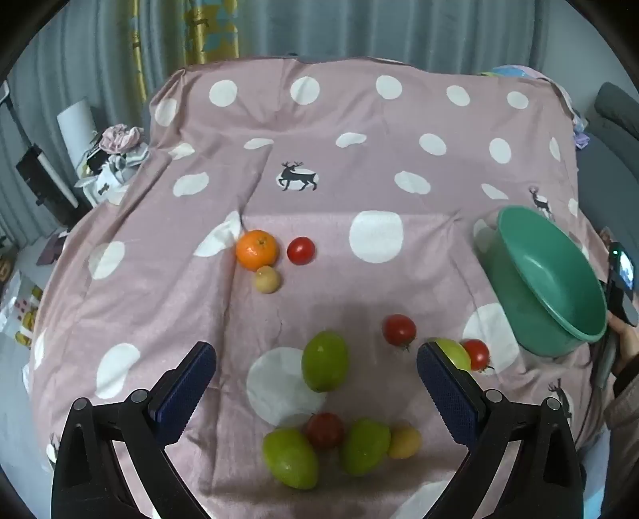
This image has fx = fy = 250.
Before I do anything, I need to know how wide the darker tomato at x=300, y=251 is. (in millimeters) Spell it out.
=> Thirty-one millimetres.
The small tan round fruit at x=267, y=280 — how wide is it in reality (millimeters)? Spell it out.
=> Twenty-seven millimetres.
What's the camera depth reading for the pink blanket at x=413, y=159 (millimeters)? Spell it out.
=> Four hundred thirty-eight millimetres.
